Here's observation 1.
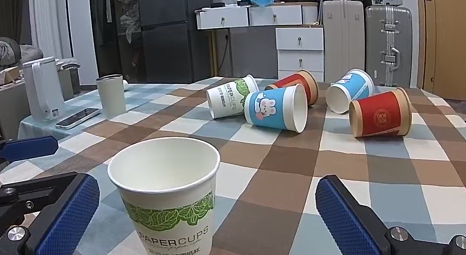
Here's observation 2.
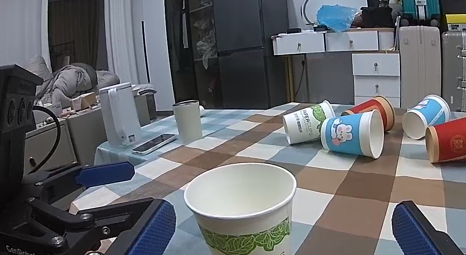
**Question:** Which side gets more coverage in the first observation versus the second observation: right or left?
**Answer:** Right.

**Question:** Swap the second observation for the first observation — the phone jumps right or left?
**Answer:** Left.

